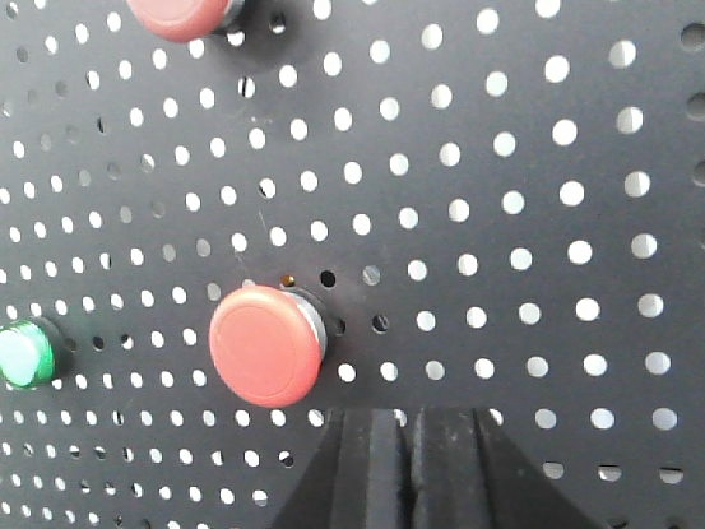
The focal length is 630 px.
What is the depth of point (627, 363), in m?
0.184
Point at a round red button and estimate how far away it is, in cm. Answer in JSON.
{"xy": [265, 346], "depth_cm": 20.5}
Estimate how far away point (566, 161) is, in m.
0.180
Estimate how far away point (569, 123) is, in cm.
17.8
